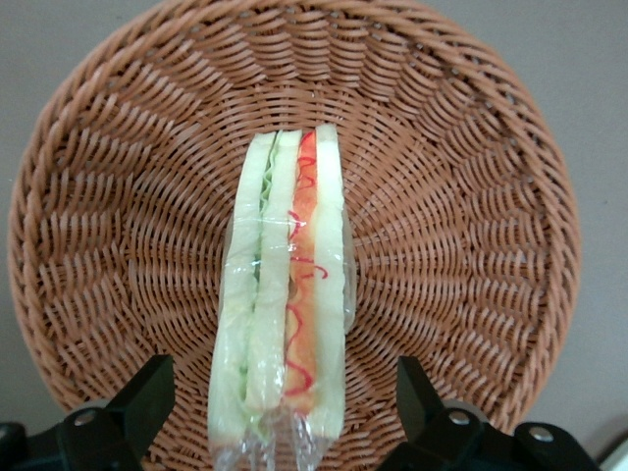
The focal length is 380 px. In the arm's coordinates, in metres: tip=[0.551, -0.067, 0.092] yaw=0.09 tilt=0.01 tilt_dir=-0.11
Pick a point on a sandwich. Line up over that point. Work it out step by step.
Sandwich: pixel (286, 285)
Where the gripper would land: (288, 362)
Offset right in the picture ≈ 0.000 m
Offset up in the picture ≈ 0.036 m
Picture right, in the arm's axes = (cos(yaw), sin(yaw)) = (cos(0.09), sin(0.09)) = (0.996, 0.090)
Picture up, in the arm's axes = (-sin(yaw), cos(yaw)) = (-0.090, 0.996)
Move = offset right × picture right + offset up × picture up = 0.000 × (0.996, 0.090) + 0.036 × (-0.090, 0.996) = (-0.003, 0.036) m
New position = tip + move = (0.551, -0.067) + (-0.003, 0.036) = (0.548, -0.031) m
Distance to move = √((-0.003)² + 0.036²) = 0.036 m
Lined up before the move (within 0.02 m)? 0.036 ≥ 0.02, so no
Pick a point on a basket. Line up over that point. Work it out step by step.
Basket: pixel (471, 196)
Where the gripper would land: (288, 362)
Offset right in the picture ≈ 0.105 m
Offset up in the picture ≈ 0.066 m
Picture right, in the arm's axes = (cos(yaw), sin(yaw)) = (cos(0.09), sin(0.09)) = (0.996, 0.090)
Picture up, in the arm's axes = (-sin(yaw), cos(yaw)) = (-0.090, 0.996)
Move = offset right × picture right + offset up × picture up = 0.105 × (0.996, 0.090) + 0.066 × (-0.090, 0.996) = (0.099, 0.075) m
New position = tip + move = (0.551, -0.067) + (0.099, 0.075) = (0.650, 0.008) m
Distance to move = √(0.099² + 0.075²) = 0.124 m
Lined up before the move (within 0.02 m)? 0.124 ≥ 0.02, so no
